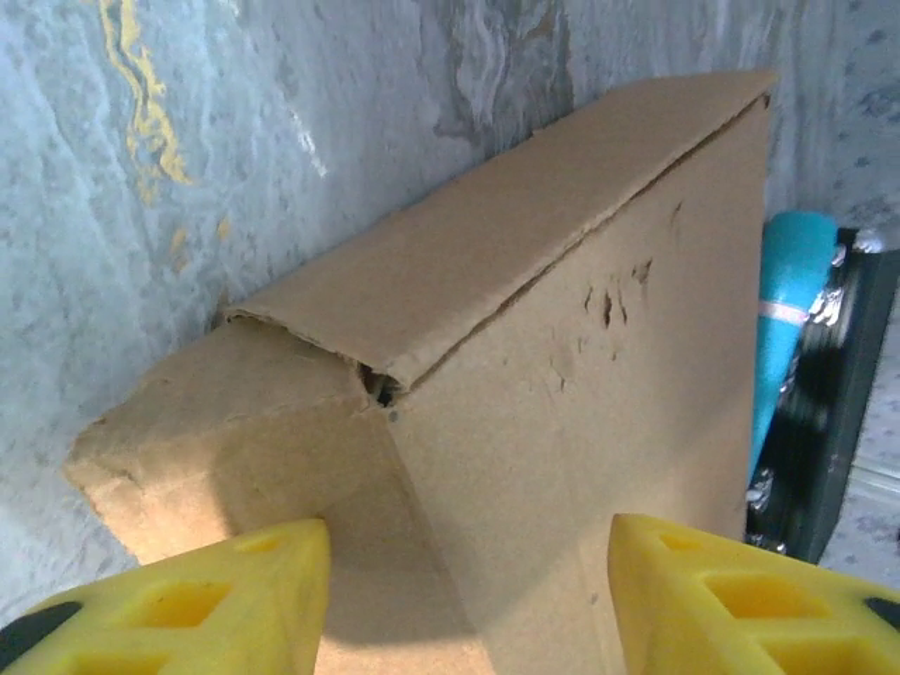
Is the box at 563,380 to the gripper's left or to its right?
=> right
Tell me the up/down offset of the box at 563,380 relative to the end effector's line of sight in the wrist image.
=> up by 1.9 cm
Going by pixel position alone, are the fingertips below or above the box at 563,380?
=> below
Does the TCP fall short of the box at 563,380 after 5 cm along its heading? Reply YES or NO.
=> NO
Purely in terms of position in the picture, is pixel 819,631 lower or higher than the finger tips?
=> lower
